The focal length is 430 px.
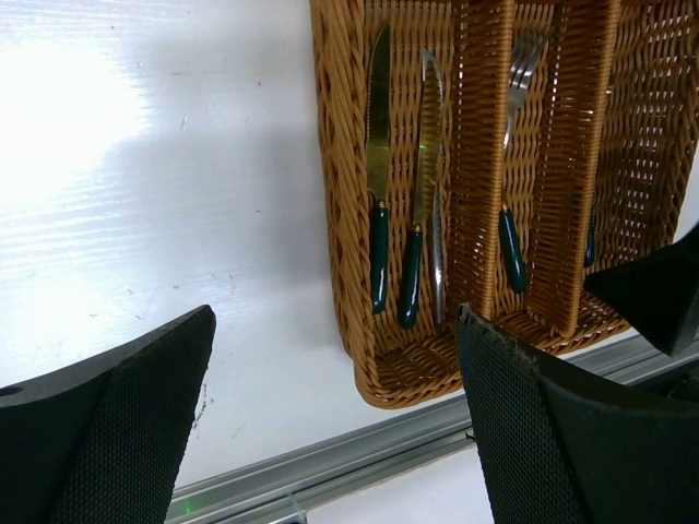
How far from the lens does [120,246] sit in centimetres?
25.7

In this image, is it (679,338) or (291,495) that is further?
(291,495)

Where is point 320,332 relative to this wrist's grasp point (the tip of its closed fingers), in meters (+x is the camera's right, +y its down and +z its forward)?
(-0.016, 0.035, 0.182)

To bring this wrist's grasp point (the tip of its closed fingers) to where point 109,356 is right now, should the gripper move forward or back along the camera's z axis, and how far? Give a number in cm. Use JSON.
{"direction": "back", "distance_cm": 5.0}

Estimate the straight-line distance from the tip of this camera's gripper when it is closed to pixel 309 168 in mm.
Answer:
159

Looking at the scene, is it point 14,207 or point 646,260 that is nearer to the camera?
point 14,207

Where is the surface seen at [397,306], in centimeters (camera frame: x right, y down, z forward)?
(3.7, 3.2, 34.0)

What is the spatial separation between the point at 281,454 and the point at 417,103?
297 millimetres

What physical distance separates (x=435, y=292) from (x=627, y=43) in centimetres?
25.6

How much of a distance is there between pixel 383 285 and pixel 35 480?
260mm

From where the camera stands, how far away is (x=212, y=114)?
0.824ft

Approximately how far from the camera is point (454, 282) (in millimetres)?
340

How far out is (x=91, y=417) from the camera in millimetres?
80

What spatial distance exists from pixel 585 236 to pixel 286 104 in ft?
0.773

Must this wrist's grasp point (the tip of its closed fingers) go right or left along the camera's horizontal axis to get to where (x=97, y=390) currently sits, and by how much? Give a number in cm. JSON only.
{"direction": "left", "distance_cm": 4.2}

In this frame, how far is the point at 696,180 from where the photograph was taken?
447 millimetres

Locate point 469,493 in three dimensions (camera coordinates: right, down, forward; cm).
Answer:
(13.3, 25.3, 47.2)

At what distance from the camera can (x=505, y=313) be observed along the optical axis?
38.6 centimetres

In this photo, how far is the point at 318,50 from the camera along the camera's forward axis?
25.0 cm

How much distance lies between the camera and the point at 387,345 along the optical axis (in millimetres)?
348

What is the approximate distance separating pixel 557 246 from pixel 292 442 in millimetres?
272

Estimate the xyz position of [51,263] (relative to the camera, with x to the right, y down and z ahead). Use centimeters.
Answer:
(-17.2, -0.1, 24.6)

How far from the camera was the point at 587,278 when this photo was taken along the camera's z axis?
0.320m

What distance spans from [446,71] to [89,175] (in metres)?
0.233

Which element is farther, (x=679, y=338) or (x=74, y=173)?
(x=679, y=338)

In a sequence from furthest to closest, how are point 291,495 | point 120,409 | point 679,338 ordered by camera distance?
point 291,495
point 679,338
point 120,409

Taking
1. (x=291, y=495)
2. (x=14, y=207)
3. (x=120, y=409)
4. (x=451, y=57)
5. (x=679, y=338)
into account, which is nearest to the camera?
(x=120, y=409)
